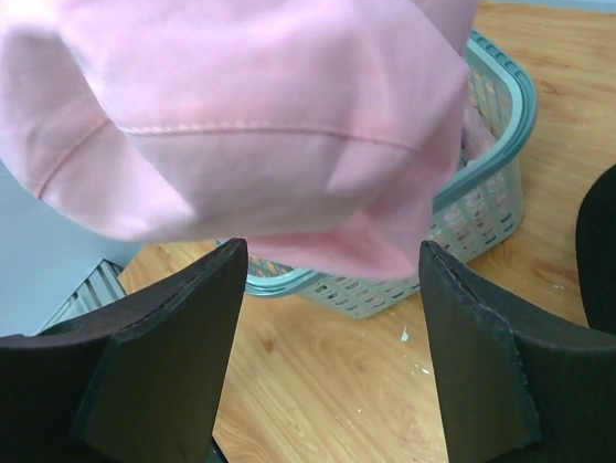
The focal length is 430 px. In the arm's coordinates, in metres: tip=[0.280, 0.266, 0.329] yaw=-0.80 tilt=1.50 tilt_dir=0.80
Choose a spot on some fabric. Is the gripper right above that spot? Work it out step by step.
Fabric: at (261, 87)
Where the gripper would land: (495, 405)
Error right in the picture: about 0.002 m
Error up in the picture: about 0.028 m
Picture right, in the arm's axes = (cos(yaw), sin(yaw)) = (cos(-0.80), sin(-0.80)) = (0.697, -0.717)
Picture up, in the arm's axes = (-sin(yaw), cos(yaw)) = (0.717, 0.697)
Move = error right * picture right + error up * picture up = 0.002 * (0.697, -0.717) + 0.028 * (0.717, 0.697) = (0.021, 0.018) m
New position = tip + move = (0.280, 0.266) + (0.021, 0.018) = (0.301, 0.284) m
Distance to move = sqrt(0.021^2 + 0.018^2) = 0.028 m
Lined up (within 0.02 m)? 0.028 >= 0.02, so no
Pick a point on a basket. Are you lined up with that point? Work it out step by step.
Basket: at (479, 208)
Where the gripper would land: (495, 405)
Error right in the picture: about 0.032 m (as if seen from straight overhead; perspective puts the point's pixel left of the landing spot)
Error up in the picture: about 0.136 m
Picture right, in the arm's axes = (cos(yaw), sin(yaw)) = (cos(-0.80), sin(-0.80)) = (0.697, -0.717)
Picture up, in the arm's axes = (-sin(yaw), cos(yaw)) = (0.717, 0.697)
Move = error right * picture right + error up * picture up = 0.032 * (0.697, -0.717) + 0.136 * (0.717, 0.697) = (0.120, 0.072) m
New position = tip + move = (0.280, 0.266) + (0.120, 0.072) = (0.400, 0.338) m
Distance to move = sqrt(0.120^2 + 0.072^2) = 0.140 m
Lined up (within 0.02 m)? 0.140 >= 0.02, so no
